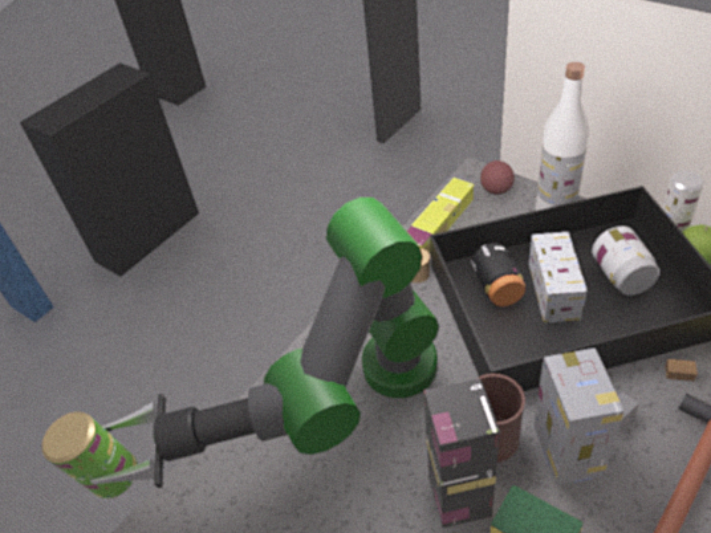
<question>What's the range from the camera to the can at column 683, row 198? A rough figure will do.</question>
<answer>It's about 113cm away.</answer>
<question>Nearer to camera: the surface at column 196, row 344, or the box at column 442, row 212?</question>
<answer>The closer one is the box at column 442, row 212.</answer>
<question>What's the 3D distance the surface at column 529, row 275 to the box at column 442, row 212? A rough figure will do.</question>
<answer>They're about 20cm apart.</answer>
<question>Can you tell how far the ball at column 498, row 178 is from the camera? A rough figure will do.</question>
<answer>131cm from the camera.</answer>
